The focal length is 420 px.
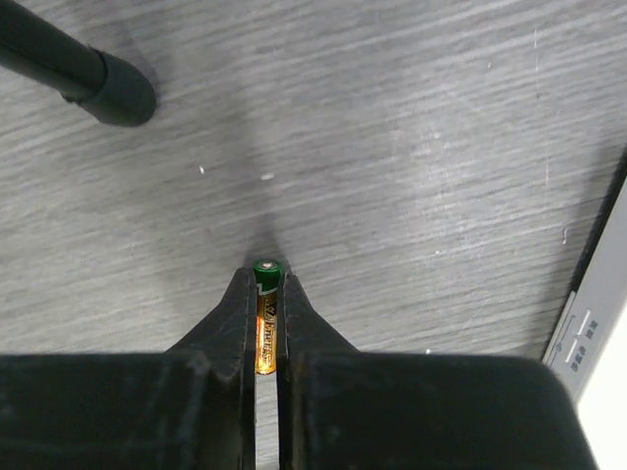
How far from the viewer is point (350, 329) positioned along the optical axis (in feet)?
0.527

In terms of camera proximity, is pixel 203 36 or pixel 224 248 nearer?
pixel 203 36

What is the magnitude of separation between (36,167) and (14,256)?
3.5cm

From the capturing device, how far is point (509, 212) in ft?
0.489

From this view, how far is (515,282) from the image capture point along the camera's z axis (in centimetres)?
15.8

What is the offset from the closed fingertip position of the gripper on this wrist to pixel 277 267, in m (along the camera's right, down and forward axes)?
(0.003, -0.006, -0.004)

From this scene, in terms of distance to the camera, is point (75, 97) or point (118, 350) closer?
point (75, 97)

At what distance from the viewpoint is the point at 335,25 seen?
12.7 centimetres

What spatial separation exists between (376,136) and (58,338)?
14.0cm

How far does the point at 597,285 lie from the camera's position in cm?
14.7

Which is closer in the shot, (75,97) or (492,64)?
(75,97)

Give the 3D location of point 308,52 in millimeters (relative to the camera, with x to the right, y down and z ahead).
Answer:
(-2, -56, 129)

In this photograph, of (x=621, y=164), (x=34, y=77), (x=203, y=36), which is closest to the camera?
(x=34, y=77)

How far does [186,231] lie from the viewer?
0.476ft

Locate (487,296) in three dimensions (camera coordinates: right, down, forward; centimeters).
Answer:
(6.3, 2.2, 15.9)

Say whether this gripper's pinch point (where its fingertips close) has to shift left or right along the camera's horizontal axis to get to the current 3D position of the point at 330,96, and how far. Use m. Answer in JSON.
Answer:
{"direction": "right", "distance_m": 0.021}

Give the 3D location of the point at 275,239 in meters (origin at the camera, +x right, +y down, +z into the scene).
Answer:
(-0.013, 0.002, 0.148)

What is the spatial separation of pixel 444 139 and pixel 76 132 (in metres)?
0.119

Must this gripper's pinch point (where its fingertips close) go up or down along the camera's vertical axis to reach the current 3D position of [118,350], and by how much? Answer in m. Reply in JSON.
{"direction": "down", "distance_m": 0.028}

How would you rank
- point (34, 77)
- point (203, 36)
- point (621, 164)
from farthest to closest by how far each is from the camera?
point (621, 164) > point (203, 36) > point (34, 77)

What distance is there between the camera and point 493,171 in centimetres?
14.4

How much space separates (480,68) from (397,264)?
6.8cm

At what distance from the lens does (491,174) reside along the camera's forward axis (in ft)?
0.474

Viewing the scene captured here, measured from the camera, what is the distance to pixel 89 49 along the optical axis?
0.321 feet

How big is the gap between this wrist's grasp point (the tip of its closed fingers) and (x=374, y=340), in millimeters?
47

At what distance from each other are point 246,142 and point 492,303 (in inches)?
4.16

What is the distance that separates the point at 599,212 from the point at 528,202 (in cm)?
2.5
